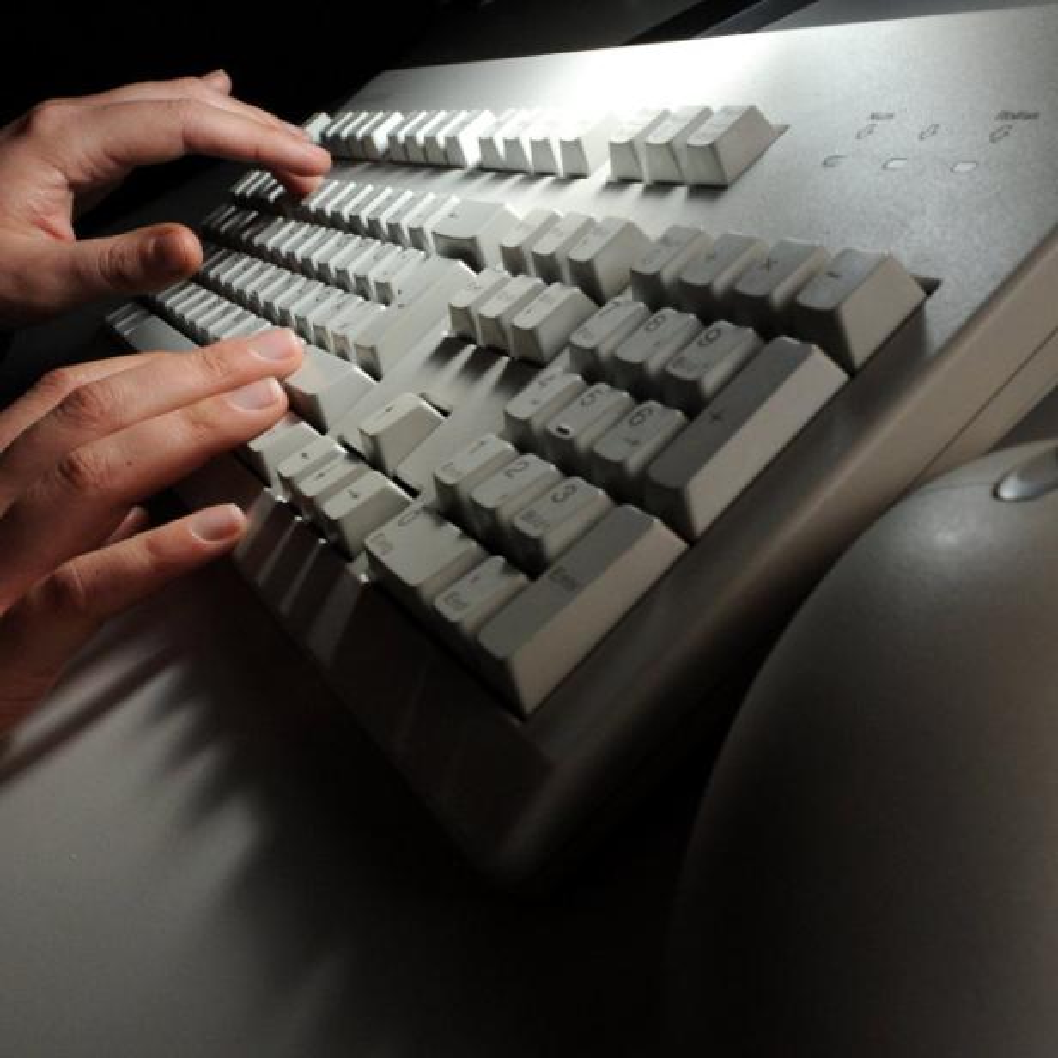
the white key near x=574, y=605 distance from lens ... 8.6 inches
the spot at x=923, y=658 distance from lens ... 7.4 inches
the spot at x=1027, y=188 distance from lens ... 8.7 inches
